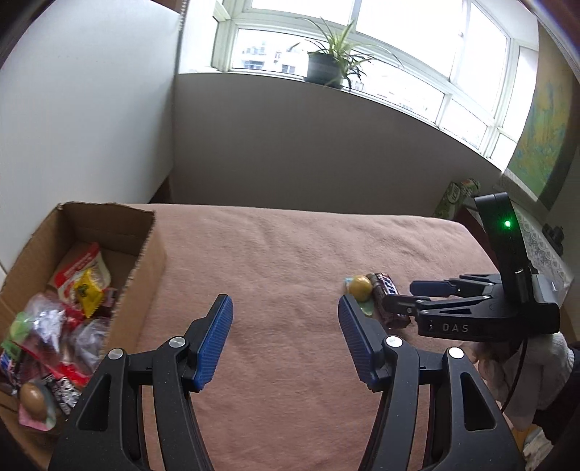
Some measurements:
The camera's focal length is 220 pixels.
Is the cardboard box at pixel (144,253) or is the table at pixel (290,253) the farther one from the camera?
table
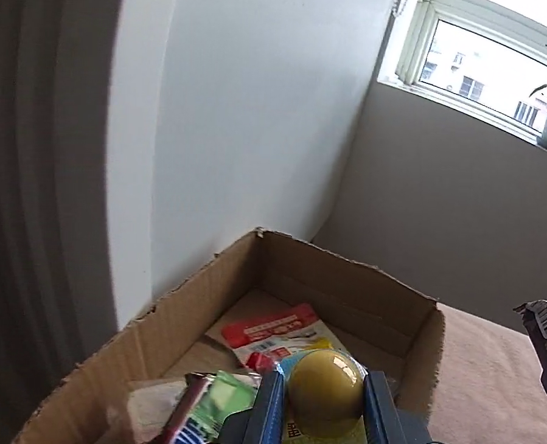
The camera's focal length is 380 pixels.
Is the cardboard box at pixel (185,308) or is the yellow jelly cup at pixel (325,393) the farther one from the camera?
cardboard box
